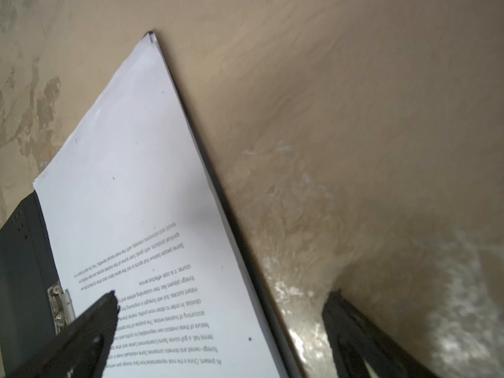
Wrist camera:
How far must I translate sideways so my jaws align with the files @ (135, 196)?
0.064m left
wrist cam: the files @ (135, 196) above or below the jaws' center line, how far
0.008m up
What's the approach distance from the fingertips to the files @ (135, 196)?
0.081m
